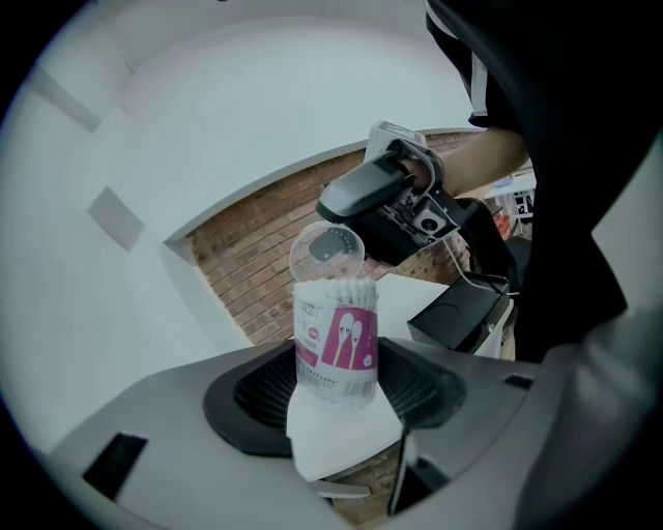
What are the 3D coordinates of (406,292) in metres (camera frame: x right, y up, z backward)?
(0.292, -0.111, -0.581)

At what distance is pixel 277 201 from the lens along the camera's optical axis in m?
0.663

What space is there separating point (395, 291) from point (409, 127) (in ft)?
2.997

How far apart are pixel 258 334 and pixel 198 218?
1.868ft

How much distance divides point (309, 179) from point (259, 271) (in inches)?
19.36

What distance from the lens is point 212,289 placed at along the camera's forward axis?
60.5 centimetres

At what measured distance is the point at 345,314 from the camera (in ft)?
0.227

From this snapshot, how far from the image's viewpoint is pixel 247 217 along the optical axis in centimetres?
63.2

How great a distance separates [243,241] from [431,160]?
0.712 m

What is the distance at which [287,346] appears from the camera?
0.079m

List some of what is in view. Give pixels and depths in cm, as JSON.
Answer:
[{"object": "black box", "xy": [460, 310], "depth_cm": 28.9}, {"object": "cotton swab container", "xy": [338, 347], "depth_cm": 7.0}]

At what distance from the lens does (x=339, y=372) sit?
6.9cm

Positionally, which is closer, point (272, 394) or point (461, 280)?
point (272, 394)

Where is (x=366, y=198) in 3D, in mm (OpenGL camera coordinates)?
(22, 43, -95)

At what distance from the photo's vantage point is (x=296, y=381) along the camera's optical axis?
8.5 centimetres

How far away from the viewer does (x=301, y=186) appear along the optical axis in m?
0.687

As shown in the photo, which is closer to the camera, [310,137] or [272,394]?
[272,394]

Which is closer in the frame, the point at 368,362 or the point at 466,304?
the point at 368,362
